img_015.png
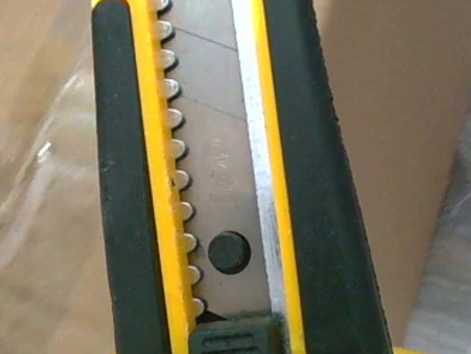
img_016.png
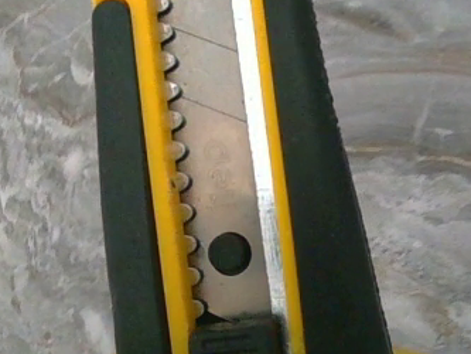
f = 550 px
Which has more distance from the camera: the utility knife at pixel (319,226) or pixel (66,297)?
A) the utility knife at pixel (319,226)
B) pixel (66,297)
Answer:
B)
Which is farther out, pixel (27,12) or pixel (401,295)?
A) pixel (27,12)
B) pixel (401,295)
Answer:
A)
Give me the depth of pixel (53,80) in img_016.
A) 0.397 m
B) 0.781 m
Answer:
A)
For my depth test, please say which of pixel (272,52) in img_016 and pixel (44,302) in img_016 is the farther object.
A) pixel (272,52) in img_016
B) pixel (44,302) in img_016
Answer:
B)
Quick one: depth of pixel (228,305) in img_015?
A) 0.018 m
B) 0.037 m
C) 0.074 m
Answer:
C)
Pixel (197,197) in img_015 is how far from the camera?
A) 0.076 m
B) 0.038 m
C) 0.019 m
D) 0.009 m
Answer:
A)
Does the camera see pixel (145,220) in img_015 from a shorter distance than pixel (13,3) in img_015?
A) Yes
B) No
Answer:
A)
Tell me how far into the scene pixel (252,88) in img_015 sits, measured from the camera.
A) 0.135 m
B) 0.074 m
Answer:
B)
